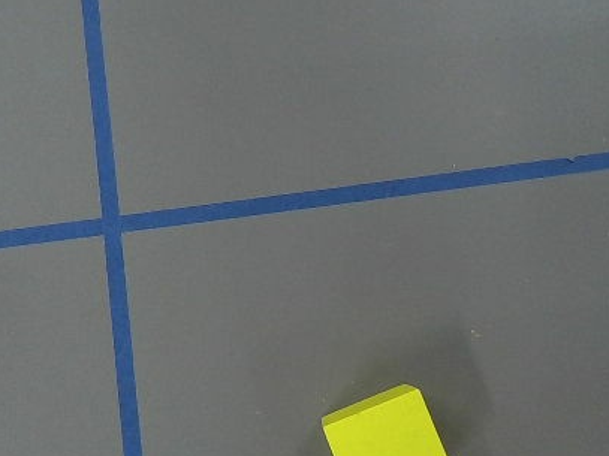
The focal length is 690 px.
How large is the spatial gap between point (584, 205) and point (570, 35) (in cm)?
10.2

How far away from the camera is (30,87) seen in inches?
16.22

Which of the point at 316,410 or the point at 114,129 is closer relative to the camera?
the point at 316,410

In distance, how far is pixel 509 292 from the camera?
1.279 feet

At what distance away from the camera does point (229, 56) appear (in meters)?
0.414

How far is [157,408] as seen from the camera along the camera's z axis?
0.380 meters

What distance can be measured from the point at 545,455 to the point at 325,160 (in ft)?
0.671

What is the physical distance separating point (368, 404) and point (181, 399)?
0.345 ft

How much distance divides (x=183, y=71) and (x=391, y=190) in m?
0.141

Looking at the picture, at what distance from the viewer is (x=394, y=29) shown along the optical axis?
16.38 inches

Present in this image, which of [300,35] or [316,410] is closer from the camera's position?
[316,410]

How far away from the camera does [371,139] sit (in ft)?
1.329

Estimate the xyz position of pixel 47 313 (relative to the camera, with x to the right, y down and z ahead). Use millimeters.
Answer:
(-145, 48, 390)

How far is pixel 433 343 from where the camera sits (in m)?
0.385

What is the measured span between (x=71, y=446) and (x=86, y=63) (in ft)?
0.723

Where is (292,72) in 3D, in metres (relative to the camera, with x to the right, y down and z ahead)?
(-0.007, -0.091, 0.412)

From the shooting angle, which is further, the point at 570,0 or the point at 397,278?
the point at 570,0

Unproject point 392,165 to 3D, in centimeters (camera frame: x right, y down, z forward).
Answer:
(5.1, -3.6, 40.3)

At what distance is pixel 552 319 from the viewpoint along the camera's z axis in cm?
38.7

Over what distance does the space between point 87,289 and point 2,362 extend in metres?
0.062

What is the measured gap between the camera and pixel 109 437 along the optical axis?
0.378m
